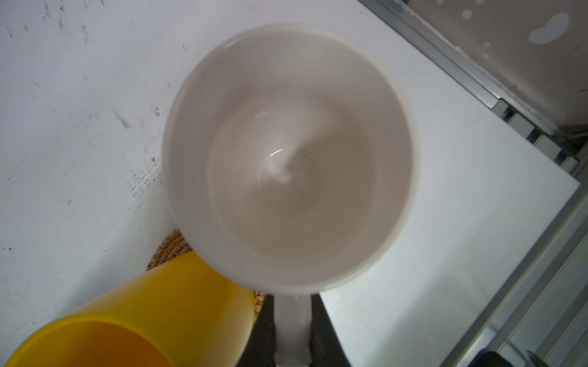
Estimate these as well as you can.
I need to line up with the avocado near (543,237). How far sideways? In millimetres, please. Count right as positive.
Not in this picture
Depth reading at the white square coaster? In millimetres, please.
No white square coaster visible
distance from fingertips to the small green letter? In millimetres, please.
No small green letter in this image
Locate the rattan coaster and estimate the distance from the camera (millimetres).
(169,251), 174 millimeters
